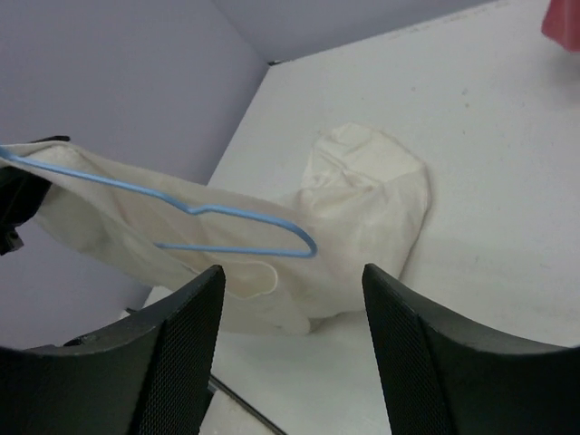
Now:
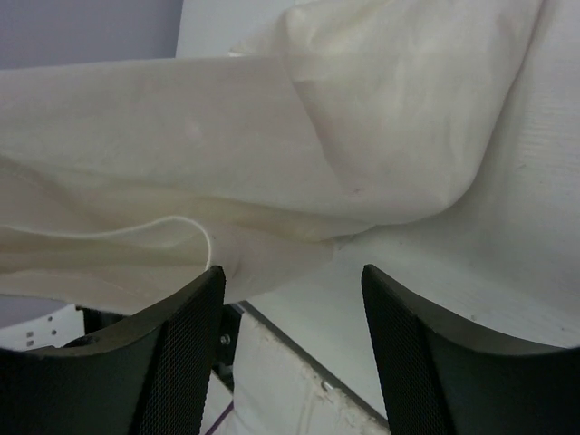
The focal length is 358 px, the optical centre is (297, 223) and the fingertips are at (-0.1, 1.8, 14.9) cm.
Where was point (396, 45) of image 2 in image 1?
[358, 218]
